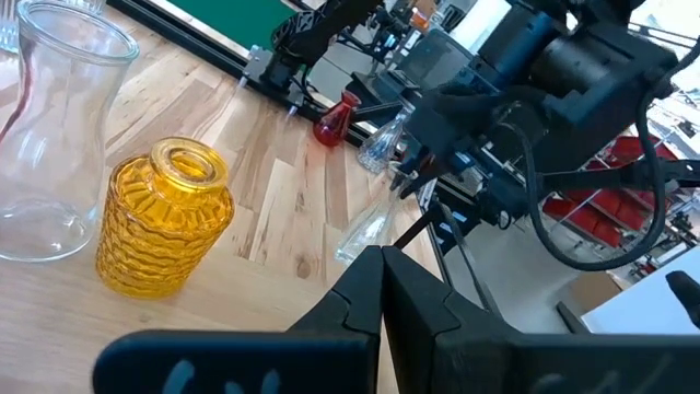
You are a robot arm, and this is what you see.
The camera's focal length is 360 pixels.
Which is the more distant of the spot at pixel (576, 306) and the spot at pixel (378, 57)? the spot at pixel (576, 306)
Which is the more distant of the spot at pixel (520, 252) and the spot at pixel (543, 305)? the spot at pixel (520, 252)
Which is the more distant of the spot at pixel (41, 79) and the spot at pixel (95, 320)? the spot at pixel (95, 320)
